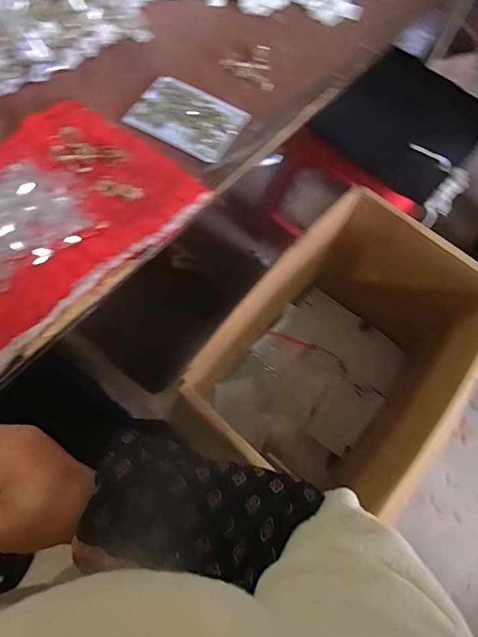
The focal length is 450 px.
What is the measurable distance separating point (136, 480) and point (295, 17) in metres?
0.67

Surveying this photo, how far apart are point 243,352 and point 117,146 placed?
62.0cm

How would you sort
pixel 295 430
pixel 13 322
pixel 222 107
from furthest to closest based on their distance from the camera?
1. pixel 295 430
2. pixel 222 107
3. pixel 13 322

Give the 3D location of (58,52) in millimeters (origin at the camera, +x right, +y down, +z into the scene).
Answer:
(-234, -345, 540)

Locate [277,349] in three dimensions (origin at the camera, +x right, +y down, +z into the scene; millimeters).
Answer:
(89, 63, 1072)

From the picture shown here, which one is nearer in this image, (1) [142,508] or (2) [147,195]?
(1) [142,508]

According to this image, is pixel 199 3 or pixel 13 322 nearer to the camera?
pixel 13 322

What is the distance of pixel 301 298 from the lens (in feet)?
3.67

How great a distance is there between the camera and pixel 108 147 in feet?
1.71

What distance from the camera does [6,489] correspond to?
1.072 ft

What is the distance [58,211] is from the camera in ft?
1.63

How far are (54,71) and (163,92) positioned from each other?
14.5cm

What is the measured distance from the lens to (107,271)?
0.48 m

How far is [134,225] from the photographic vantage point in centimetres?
49.7

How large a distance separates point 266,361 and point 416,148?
1.822 feet

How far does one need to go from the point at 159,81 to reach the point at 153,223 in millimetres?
223

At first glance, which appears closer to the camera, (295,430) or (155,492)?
(155,492)

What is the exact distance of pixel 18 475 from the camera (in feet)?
1.09

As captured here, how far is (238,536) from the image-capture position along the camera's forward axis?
1.165 feet

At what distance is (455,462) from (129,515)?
42.08 inches

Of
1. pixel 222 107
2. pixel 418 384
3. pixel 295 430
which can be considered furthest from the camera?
pixel 295 430

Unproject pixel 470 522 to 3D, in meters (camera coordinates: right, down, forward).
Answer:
(0.504, 0.432, 1.074)

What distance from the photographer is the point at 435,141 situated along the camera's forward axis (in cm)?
84.2
